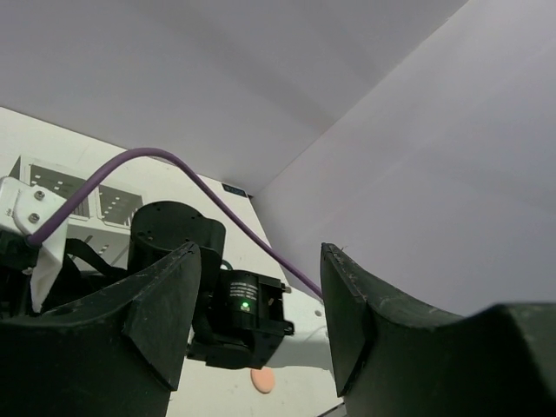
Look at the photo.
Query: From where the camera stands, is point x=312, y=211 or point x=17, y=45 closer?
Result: point x=17, y=45
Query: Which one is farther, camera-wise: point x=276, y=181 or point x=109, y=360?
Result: point x=276, y=181
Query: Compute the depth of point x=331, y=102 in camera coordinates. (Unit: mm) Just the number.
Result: 1003
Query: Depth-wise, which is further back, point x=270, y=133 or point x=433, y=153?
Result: point x=270, y=133
